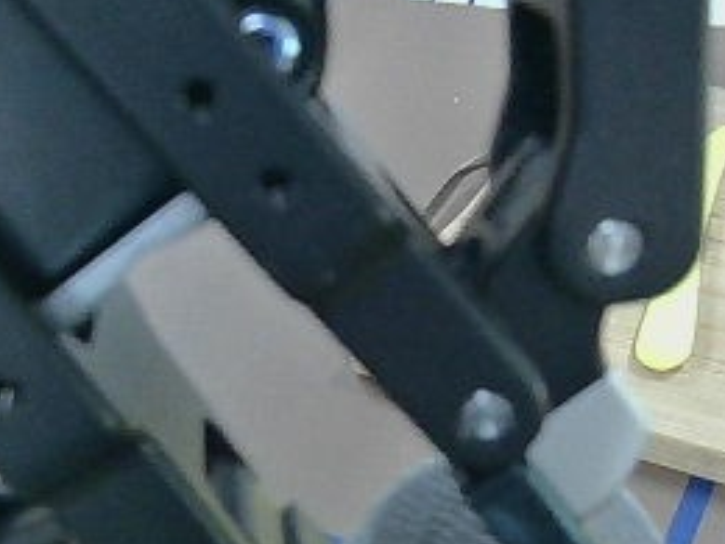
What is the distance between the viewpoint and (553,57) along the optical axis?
11.0 centimetres

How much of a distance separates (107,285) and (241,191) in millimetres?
15

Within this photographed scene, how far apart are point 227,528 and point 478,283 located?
0.104 ft

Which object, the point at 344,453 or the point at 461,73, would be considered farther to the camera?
the point at 461,73

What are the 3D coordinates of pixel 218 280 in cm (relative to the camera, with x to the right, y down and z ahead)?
(-7.0, 0.4, 63.2)

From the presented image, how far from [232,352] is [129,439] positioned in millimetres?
484

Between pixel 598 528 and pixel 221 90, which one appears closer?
pixel 221 90

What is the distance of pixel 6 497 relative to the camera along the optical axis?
0.131 m

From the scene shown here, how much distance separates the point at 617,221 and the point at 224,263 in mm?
537

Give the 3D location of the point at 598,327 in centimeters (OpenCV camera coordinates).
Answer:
(2.2, 0.5, 11.9)

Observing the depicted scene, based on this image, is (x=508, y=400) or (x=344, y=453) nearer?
(x=508, y=400)

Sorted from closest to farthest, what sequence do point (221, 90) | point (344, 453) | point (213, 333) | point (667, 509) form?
1. point (221, 90)
2. point (667, 509)
3. point (344, 453)
4. point (213, 333)

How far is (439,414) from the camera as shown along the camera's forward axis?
0.373 feet

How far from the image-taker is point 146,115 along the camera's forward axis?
0.099 m

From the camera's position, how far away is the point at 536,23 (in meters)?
0.112

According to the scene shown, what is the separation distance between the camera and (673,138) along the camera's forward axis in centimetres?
11.0

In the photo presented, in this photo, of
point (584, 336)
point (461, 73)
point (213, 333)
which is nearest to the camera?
point (584, 336)

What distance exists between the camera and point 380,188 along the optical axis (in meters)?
0.105

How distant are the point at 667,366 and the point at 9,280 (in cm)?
44.0

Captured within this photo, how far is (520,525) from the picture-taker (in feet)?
0.408

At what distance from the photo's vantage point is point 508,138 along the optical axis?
0.398 ft

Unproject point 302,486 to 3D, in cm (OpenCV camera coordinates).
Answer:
(-2.4, 8.7, 51.9)
